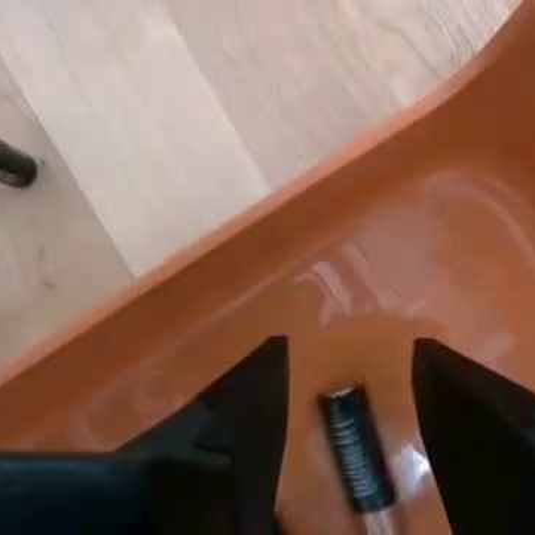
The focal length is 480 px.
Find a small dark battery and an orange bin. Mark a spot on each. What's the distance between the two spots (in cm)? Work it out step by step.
Small dark battery: pixel (351, 433), depth ≈ 12.5 cm
Orange bin: pixel (511, 229), depth ≈ 13.7 cm
Difference in the image plane ≈ 7.1 cm
Depth difference = 13.7 - 12.5 = 1.2 cm
Distance = √(difference in the image plane² + depth difference²) = √(7.1² + 1.2²) = 7.2 cm
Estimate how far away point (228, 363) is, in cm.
13.0
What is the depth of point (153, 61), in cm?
13.2
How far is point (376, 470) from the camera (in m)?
0.127
